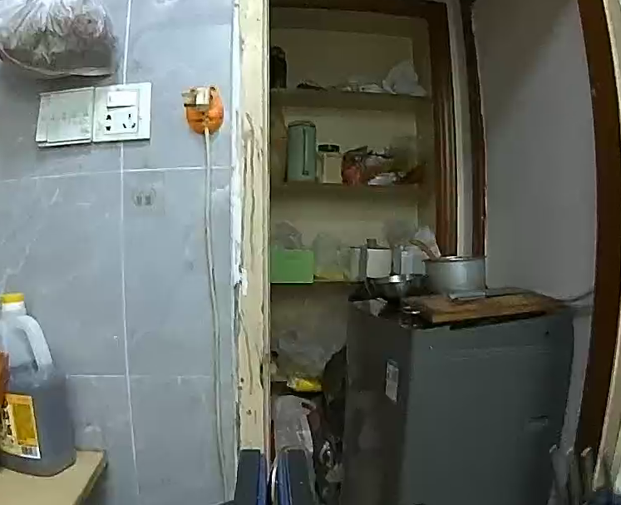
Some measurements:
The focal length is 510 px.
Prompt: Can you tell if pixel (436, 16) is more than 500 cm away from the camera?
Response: no

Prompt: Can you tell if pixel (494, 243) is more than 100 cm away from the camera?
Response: yes

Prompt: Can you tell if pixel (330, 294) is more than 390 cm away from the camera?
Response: no

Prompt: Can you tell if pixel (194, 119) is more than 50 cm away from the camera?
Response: yes

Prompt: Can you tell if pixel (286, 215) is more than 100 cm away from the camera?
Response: yes

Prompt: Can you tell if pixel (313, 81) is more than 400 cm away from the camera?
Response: no

